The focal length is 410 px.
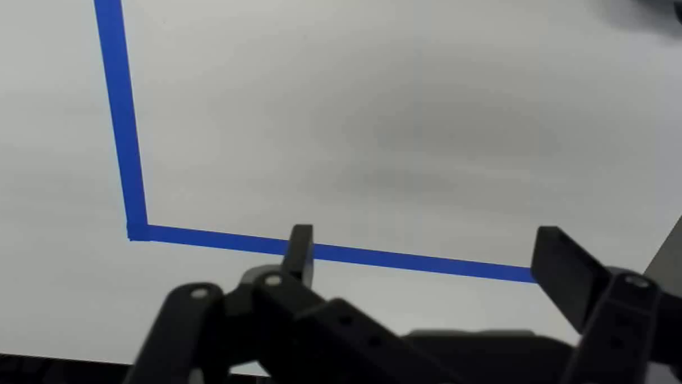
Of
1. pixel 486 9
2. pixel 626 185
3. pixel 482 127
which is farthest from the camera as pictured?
pixel 626 185

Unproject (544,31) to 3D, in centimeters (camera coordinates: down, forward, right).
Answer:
(-14.3, 36.6, 18.1)

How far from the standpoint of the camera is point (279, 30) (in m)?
0.37

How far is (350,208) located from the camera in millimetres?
464

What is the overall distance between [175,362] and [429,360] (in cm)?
5.1

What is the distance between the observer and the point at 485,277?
0.51 m

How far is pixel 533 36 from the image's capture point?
1.208ft

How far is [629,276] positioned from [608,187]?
38.8cm

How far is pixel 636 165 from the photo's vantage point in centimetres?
42.9

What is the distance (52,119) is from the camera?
0.42m

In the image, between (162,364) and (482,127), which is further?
(482,127)

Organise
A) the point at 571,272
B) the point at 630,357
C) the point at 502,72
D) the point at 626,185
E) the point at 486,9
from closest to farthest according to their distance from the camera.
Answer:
the point at 630,357, the point at 571,272, the point at 486,9, the point at 502,72, the point at 626,185

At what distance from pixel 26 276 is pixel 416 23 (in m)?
0.56

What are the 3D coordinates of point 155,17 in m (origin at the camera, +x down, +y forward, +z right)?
(-0.156, 0.370, -0.166)

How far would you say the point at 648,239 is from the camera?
476mm

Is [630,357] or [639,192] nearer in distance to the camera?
[630,357]

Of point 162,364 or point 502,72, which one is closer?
point 162,364

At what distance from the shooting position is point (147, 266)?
515 millimetres

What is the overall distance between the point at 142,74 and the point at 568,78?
1.326ft

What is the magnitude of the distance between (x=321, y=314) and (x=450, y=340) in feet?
0.10

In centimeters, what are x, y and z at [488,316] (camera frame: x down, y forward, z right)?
(16.5, 54.3, 19.6)

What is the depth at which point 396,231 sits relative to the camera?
477 mm

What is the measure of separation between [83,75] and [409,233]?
1.223 ft
